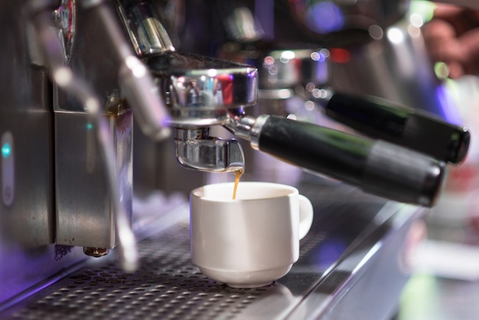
the espresso stream at <236, 182> depth (from camera) (mm): 717
the black rubber grip at <354, 160> width (real) (mm): 27
the white ceramic cup at <248, 232> aperture needed (mm): 65
camera proximity the black rubber grip at <354, 160> vs the cup handle at <304, 216>: black rubber grip
spatial distance the white ceramic cup at <248, 232> to the cup handle at <304, 216> (mm): 76
